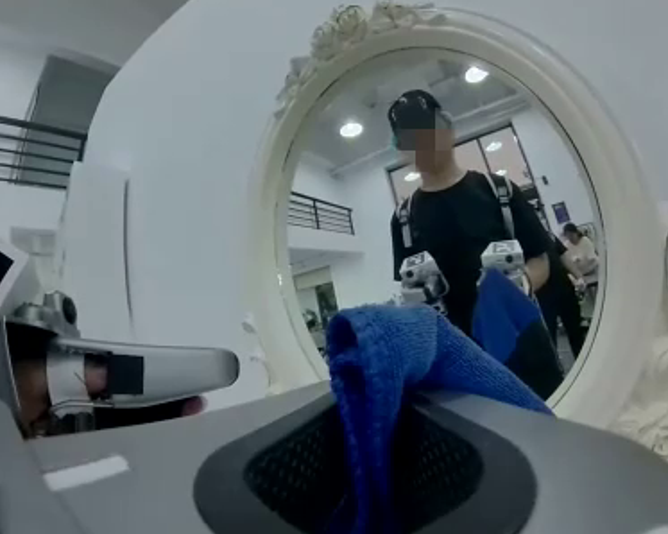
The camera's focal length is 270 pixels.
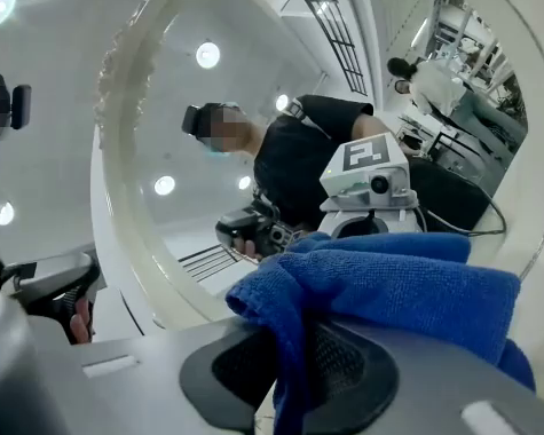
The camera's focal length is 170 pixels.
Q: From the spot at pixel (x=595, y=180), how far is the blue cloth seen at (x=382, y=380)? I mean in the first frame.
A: 0.294 m
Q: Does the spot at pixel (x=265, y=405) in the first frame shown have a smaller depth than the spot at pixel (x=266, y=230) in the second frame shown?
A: yes
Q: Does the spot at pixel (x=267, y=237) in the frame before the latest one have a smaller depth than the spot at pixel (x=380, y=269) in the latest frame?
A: no
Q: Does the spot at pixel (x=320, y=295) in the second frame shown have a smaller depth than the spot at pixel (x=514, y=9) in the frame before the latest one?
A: yes
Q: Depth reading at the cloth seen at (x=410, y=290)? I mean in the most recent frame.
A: 0.063 m
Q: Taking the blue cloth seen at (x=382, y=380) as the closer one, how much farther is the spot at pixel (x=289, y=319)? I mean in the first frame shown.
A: 0.370 m
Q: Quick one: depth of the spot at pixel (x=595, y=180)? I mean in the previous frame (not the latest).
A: 0.190 m
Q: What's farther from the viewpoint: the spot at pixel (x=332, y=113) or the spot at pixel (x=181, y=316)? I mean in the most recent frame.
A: the spot at pixel (x=332, y=113)
